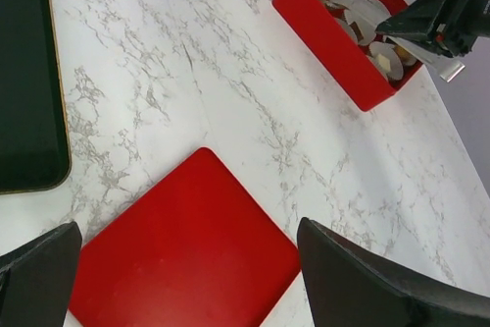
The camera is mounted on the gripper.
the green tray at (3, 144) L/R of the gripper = left
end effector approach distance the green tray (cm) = 20.9
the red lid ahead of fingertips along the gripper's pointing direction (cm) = 10.9
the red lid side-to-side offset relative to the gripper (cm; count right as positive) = -1.0
